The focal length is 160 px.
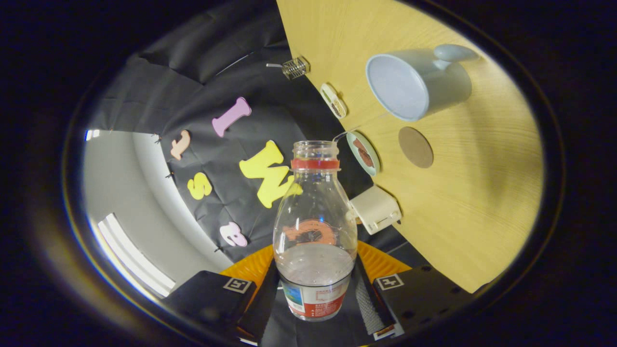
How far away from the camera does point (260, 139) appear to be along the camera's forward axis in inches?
32.35

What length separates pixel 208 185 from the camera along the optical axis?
0.969 m

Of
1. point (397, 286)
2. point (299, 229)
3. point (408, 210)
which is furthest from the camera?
point (408, 210)

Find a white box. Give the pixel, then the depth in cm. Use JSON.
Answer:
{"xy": [377, 209], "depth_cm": 51.7}

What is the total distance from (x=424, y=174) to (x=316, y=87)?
2.252ft

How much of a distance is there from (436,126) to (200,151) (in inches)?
48.96

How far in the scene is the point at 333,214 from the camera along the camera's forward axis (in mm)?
92

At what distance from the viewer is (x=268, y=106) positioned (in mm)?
769

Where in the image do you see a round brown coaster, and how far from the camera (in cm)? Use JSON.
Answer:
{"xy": [415, 147], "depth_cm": 25.0}

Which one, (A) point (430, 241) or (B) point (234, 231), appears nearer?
(A) point (430, 241)

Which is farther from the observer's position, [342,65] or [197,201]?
[197,201]

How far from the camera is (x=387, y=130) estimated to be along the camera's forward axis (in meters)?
0.332

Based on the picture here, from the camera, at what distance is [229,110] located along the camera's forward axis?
800mm

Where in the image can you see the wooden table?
(477, 203)

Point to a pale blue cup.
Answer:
(414, 84)

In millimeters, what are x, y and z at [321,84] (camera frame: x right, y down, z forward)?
(38, -466, 559)

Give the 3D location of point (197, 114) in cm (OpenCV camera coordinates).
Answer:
(-84.1, -54.8, 83.0)

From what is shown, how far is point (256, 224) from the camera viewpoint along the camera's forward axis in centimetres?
97.2

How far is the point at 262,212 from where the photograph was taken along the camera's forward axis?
94.0 cm

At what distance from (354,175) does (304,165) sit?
0.723 m

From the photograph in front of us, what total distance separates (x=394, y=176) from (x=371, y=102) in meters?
0.281

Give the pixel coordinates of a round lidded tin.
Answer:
(364, 153)

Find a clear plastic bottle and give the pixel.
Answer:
[314,226]
